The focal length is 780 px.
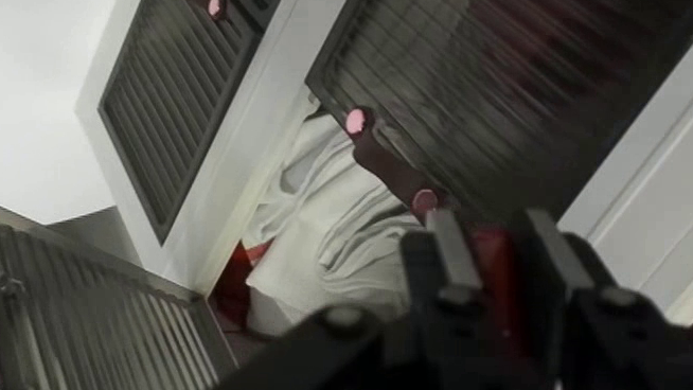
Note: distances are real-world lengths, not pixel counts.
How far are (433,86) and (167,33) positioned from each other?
32.5 centimetres

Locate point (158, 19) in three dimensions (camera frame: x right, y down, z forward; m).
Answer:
(-0.165, -0.154, 0.680)

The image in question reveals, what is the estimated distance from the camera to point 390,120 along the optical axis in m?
0.437

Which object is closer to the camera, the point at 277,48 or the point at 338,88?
the point at 338,88

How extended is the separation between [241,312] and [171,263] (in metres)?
0.067

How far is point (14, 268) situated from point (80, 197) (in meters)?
0.484

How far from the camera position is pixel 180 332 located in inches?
21.35

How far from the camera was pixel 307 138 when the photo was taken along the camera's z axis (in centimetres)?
53.4

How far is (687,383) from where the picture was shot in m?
0.100

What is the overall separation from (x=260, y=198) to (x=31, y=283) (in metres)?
0.167

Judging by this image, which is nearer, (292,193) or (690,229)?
(690,229)

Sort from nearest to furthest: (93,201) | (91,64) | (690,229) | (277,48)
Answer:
(690,229)
(277,48)
(91,64)
(93,201)

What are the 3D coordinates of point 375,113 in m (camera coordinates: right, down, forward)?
(0.017, -0.047, 0.447)

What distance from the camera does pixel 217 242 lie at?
0.567 m

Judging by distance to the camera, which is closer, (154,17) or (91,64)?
(154,17)

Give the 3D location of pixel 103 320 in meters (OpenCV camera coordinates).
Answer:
(-0.149, 0.077, 0.477)

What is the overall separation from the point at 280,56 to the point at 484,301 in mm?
415

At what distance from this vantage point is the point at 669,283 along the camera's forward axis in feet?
0.984

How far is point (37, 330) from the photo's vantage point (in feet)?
1.367

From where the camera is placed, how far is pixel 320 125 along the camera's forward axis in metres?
0.531

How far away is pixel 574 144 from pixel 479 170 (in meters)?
0.054

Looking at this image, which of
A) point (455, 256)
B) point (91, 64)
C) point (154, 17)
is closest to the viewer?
point (455, 256)

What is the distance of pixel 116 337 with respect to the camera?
473 mm
